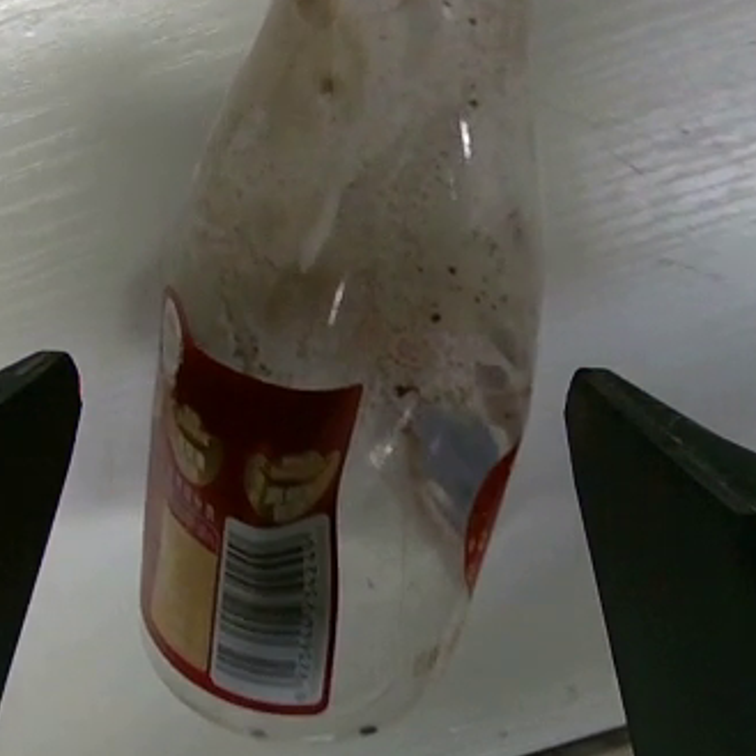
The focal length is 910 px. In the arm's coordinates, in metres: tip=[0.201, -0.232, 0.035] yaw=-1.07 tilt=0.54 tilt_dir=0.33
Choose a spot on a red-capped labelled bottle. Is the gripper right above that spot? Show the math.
Red-capped labelled bottle: pixel (357, 274)
Spot straight below the gripper: (317, 382)
Gap right in the image ≈ 0.005 m
Gap up in the image ≈ 0.026 m
Image right, in the arm's axes = (cos(yaw), sin(yaw)) = (cos(-1.07), sin(-1.07)) = (0.480, -0.877)
Image up, in the arm's axes = (-sin(yaw), cos(yaw)) = (0.877, 0.480)
Move = gap right × image right + gap up × image up = 0.005 × (0.480, -0.877) + 0.026 × (0.877, 0.480) = (0.025, 0.008) m
New position = tip + move = (0.201, -0.232) + (0.025, 0.008) = (0.226, -0.224) m
Length of the move = √(0.025² + 0.008²) = 0.026 m
Lined up (within 0.02 m)? 0.026 ≥ 0.02, so no
